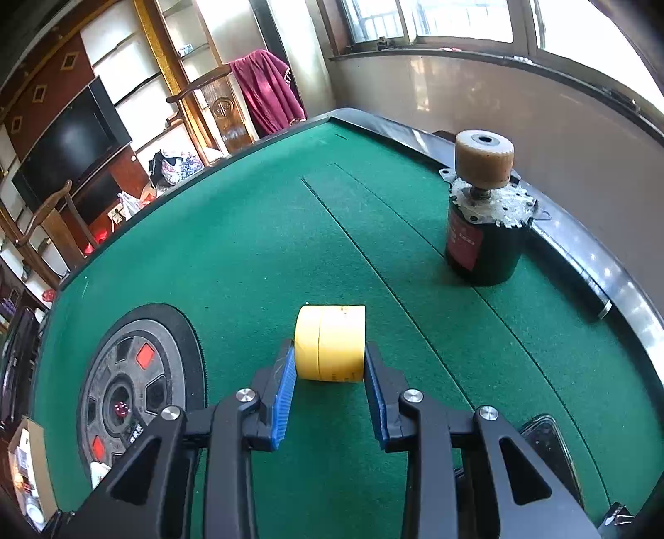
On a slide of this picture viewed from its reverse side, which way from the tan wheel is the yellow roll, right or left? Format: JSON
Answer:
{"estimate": "right"}
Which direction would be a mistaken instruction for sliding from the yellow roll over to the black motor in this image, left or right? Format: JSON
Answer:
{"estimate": "left"}
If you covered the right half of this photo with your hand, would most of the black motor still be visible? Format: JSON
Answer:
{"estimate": "no"}
